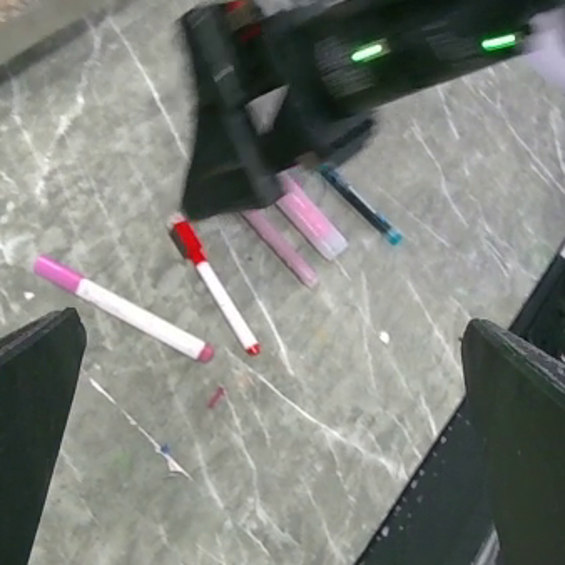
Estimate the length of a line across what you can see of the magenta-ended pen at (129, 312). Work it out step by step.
Actual size ≈ 12.5 cm
Endpoints: (35, 261), (211, 357)
Apparent size = √((211 - 35)² + (357 - 261)²) = 200 px
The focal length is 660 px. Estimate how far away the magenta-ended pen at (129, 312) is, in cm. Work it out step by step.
Distance from the camera = focal length · actual size / apparent size = 660 · 12.5 / 200 = 41.2 cm
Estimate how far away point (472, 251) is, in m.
0.558
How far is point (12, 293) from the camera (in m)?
0.396
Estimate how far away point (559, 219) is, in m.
0.623
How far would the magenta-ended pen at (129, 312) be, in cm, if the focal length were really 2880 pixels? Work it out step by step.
Distance from the camera = focal length · actual size / apparent size = 2880 · 12.5 / 200 = 180.0 cm
